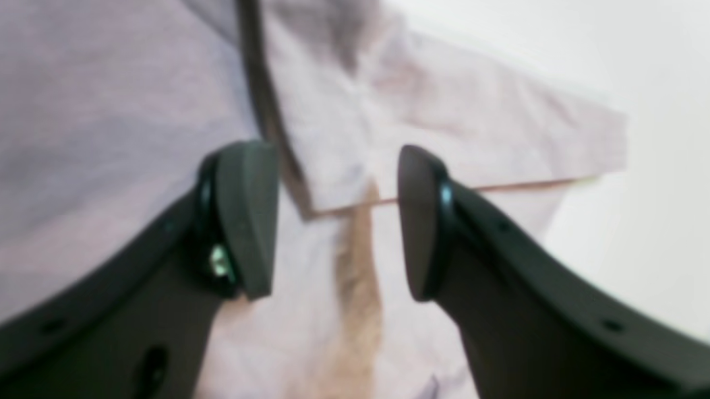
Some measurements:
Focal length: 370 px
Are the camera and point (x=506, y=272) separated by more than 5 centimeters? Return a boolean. True
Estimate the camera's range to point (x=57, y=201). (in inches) 3.8 inches, roughly.
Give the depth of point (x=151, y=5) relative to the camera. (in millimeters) Roughly 99 millimeters from the viewpoint.
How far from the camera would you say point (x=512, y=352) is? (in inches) The camera is 2.7 inches from point (x=512, y=352).
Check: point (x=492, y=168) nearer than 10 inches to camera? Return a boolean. True
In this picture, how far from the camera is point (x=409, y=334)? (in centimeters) 16.2 centimeters or so.
